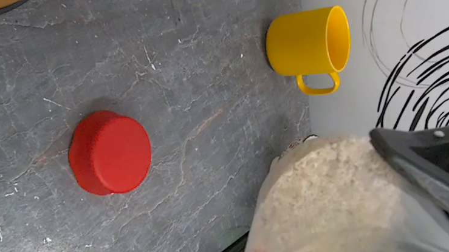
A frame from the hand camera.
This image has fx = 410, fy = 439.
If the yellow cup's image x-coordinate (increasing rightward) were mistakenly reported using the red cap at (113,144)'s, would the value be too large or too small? Too small
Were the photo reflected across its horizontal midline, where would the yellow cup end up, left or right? Right
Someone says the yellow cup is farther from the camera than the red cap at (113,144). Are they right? Yes
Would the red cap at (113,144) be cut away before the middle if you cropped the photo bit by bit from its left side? Yes
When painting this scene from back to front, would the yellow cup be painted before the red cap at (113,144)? Yes
